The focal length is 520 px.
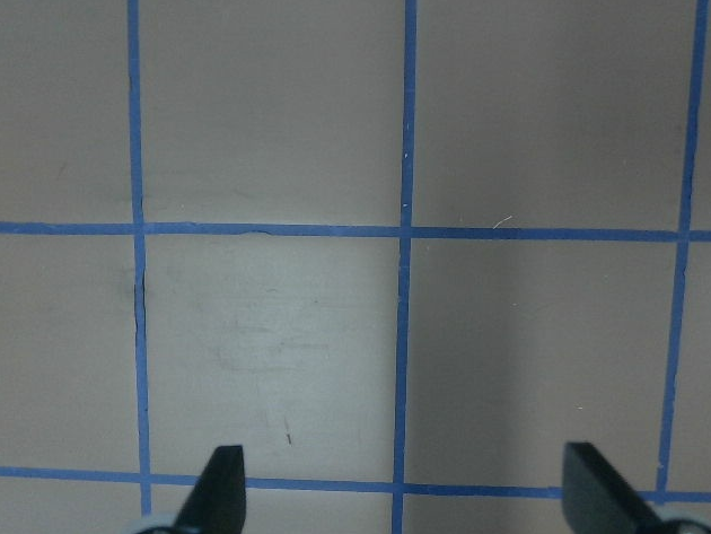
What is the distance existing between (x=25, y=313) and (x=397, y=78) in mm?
404

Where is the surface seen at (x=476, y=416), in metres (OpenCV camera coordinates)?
(0.111, 0.137, 0.478)

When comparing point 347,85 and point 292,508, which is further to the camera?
point 292,508

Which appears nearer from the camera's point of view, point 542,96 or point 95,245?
point 542,96

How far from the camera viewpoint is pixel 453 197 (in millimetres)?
458

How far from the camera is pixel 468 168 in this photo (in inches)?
17.89

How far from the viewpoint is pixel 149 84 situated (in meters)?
0.462

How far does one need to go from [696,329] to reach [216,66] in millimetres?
483

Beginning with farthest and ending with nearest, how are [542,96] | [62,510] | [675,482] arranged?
[62,510] > [675,482] > [542,96]

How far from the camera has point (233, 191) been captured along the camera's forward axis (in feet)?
1.535

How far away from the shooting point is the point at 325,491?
1.621 feet

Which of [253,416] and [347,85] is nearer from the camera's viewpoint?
[347,85]

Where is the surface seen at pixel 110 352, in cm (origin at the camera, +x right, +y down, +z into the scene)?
(-22.9, 8.0, 49.1)

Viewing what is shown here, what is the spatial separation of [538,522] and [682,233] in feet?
0.961

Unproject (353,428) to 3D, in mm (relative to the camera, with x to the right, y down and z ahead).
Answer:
(-1, 150, 486)

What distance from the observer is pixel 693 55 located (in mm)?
433

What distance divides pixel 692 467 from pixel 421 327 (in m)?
0.279

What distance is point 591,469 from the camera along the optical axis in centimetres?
12.8

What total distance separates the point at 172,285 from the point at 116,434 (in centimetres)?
15.5

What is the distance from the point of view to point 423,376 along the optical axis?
0.477 metres

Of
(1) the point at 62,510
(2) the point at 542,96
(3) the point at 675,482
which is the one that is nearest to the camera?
(2) the point at 542,96

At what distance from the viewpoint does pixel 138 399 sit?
494mm

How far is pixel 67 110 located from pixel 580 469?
1.637 feet
